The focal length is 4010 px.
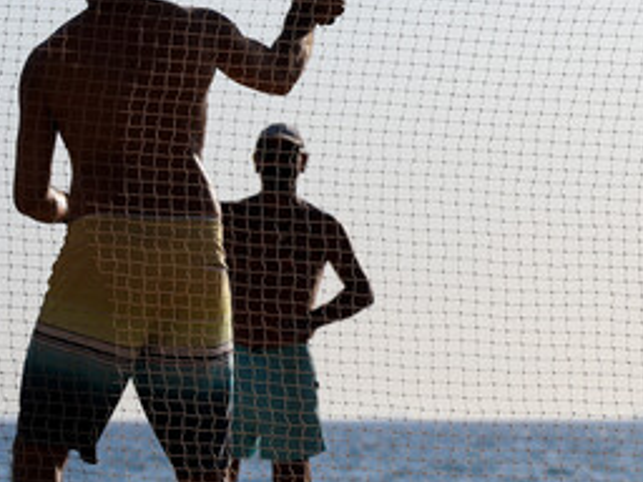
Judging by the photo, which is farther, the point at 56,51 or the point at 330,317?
the point at 330,317

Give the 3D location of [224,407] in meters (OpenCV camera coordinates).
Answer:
(-0.24, 0.41, 9.82)

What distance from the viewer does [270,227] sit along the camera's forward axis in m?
13.6

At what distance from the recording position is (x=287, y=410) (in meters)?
13.3

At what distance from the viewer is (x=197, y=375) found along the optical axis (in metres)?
9.79

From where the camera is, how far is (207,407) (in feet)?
32.0

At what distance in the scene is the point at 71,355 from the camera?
9748 millimetres

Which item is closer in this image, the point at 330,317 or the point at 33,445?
the point at 33,445

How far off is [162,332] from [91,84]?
66cm

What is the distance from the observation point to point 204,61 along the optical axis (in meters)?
9.90

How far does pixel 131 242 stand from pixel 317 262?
3.98 meters

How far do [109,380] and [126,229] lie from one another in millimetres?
377

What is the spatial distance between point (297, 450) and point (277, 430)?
0.10 metres

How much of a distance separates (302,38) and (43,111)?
2.19 ft

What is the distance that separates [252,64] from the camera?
9.90 m

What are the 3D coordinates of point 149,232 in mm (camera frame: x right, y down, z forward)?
(-420, -21, 9821)

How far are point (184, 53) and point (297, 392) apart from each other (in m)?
3.62

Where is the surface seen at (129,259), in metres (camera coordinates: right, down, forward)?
(-0.46, 0.05, 9.70)

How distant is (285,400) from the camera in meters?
13.4

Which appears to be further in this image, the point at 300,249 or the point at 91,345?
the point at 300,249

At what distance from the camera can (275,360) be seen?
13400mm
